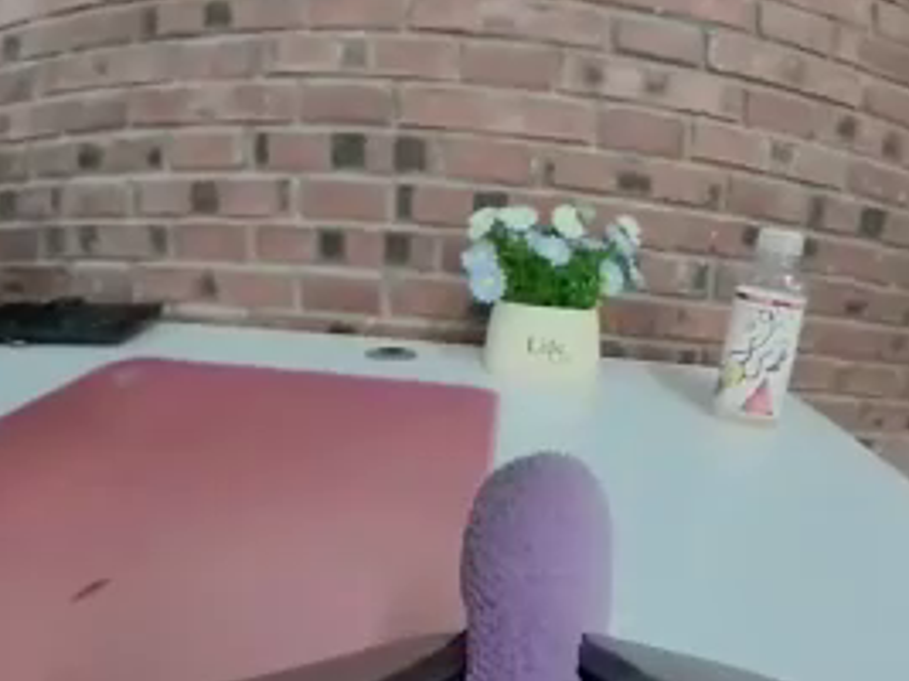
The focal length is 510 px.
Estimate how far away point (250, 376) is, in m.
0.455
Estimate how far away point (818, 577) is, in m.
0.256
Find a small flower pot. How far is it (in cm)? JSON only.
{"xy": [546, 301], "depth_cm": 51.0}
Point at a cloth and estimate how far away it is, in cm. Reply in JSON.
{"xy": [522, 665], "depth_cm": 8.7}
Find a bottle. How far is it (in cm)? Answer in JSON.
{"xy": [760, 342], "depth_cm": 43.5}
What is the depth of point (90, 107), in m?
0.519
